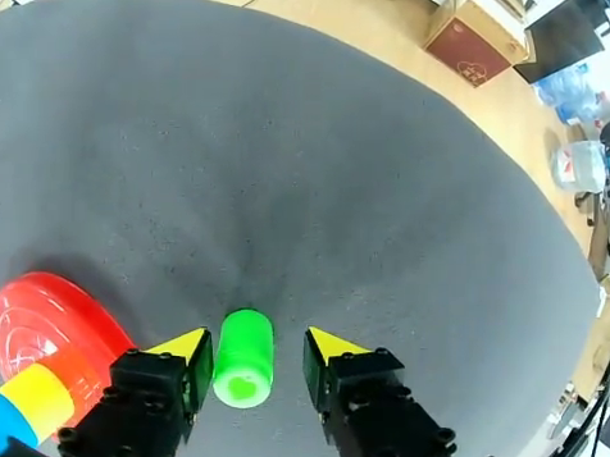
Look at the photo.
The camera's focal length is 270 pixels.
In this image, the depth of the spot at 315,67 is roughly 135 millimeters.
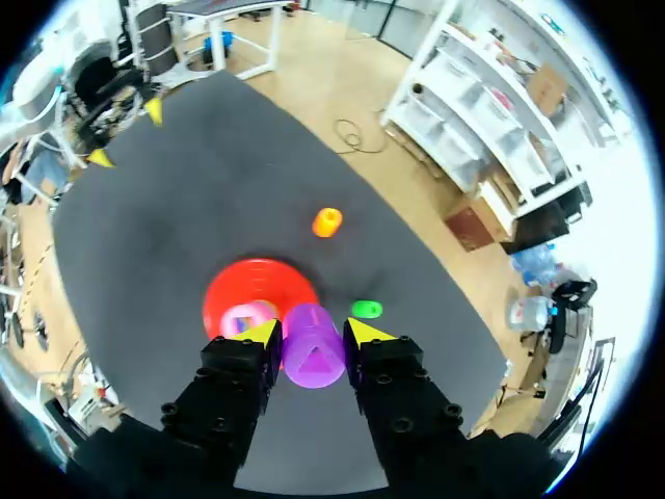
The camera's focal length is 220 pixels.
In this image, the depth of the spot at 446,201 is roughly 1386 millimeters.
